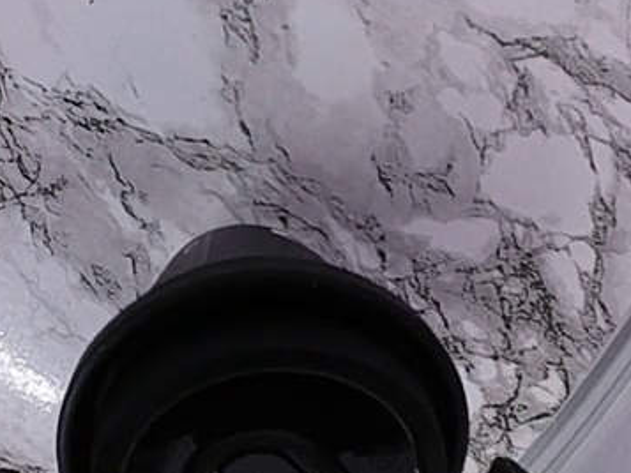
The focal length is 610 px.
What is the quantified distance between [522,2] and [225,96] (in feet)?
0.40

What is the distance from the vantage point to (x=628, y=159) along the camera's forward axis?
0.787ft

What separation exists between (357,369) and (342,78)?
13.3 cm

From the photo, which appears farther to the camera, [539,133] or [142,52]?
[539,133]

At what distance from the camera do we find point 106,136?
0.685 ft

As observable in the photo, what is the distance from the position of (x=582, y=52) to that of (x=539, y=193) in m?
0.06

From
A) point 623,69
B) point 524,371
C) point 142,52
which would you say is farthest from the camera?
point 524,371

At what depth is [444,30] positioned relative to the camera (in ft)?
0.71

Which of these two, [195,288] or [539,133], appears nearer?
[195,288]

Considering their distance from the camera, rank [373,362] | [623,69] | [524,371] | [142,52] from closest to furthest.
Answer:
[373,362] → [142,52] → [623,69] → [524,371]

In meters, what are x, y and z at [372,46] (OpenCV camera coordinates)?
(0.021, -0.069, 0.215)

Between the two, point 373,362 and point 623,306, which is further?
point 623,306

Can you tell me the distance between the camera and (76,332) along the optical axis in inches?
8.75

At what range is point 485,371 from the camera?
25.0cm

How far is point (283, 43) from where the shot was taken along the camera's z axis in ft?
0.69

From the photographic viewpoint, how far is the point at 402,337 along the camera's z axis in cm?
12.4

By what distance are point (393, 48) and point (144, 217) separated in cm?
11.1

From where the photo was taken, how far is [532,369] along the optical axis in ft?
0.83

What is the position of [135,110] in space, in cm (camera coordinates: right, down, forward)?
(-6.4, -4.5, 20.8)

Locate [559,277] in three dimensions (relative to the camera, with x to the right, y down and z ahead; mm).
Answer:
(104, 18, 246)

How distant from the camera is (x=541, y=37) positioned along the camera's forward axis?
0.733 feet

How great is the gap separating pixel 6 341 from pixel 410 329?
0.565 ft
